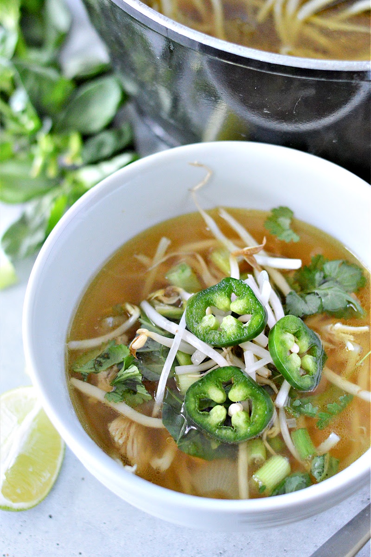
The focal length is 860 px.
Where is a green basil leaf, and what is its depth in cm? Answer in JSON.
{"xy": [92, 106], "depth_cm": 48.2}
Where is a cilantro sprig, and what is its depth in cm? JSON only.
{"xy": [124, 375], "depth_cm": 36.6}
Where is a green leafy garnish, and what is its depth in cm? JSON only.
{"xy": [325, 288], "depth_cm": 38.8}
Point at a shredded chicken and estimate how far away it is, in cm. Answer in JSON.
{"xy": [141, 445], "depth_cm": 35.9}
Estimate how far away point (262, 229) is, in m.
0.41
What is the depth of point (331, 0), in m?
0.45
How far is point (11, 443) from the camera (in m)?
0.38
